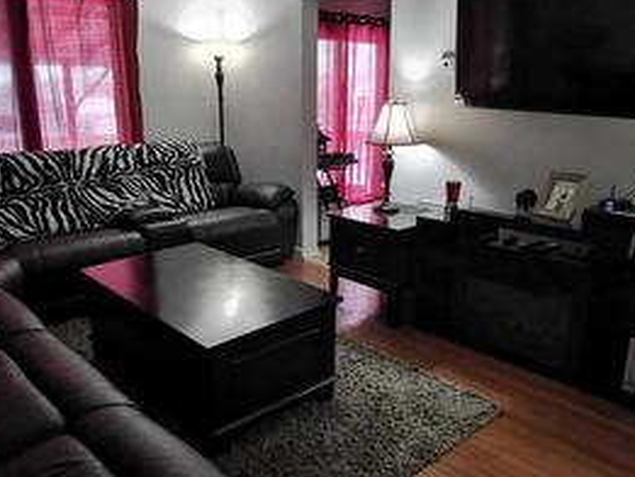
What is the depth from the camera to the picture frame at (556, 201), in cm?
259.8
